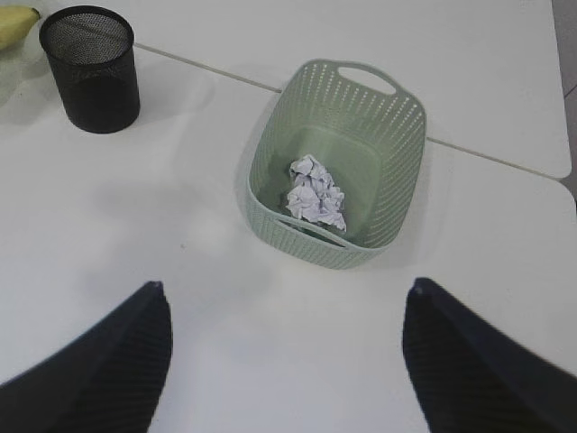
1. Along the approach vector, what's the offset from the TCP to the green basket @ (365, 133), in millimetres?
Estimated 423 mm.
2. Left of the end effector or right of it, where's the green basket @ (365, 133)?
For the green basket @ (365, 133), it's right.
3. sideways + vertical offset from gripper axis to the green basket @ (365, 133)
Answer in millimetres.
Shift 105 mm right and 77 mm down.
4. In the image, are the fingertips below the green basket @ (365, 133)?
Yes.
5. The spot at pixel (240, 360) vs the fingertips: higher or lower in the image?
The spot at pixel (240, 360) is lower in the image.
